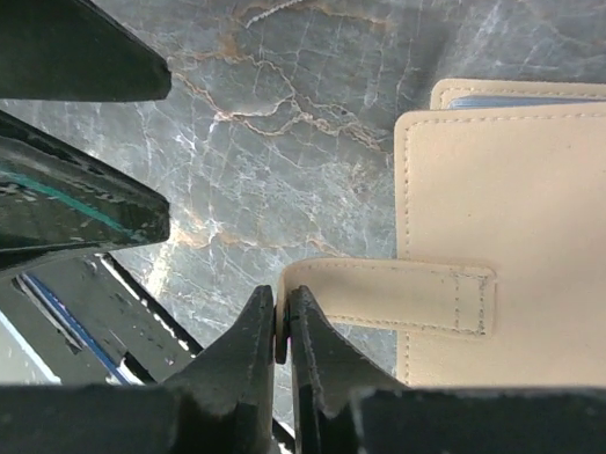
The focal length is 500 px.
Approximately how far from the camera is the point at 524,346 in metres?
0.14

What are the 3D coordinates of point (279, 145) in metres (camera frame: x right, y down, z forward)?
(-0.009, -0.032, 0.200)

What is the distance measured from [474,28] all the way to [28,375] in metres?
0.36

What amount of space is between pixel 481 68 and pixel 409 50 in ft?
0.08

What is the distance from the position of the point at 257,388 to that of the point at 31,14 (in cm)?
13.3

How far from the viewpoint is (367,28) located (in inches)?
6.70

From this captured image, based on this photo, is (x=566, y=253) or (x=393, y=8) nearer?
(x=566, y=253)

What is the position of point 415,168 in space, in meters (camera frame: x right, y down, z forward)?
(0.030, -0.016, 0.136)

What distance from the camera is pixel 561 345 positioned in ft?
0.44

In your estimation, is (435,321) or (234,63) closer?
(435,321)

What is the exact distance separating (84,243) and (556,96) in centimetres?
13.3

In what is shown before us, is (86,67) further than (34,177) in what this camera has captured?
Yes

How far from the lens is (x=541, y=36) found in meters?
0.14

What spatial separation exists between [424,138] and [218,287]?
0.14 metres

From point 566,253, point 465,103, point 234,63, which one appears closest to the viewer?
point 566,253

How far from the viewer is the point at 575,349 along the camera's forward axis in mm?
135

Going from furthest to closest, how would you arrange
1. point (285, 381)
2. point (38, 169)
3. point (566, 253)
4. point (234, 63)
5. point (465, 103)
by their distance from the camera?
1. point (234, 63)
2. point (465, 103)
3. point (566, 253)
4. point (38, 169)
5. point (285, 381)

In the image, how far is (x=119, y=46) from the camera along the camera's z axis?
0.516 feet

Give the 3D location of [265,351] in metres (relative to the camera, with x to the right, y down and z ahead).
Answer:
(-0.007, 0.024, 0.096)

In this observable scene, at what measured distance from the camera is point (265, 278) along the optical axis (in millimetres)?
220

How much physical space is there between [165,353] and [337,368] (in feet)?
0.68

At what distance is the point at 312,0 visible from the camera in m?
0.18

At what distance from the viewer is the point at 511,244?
132 millimetres
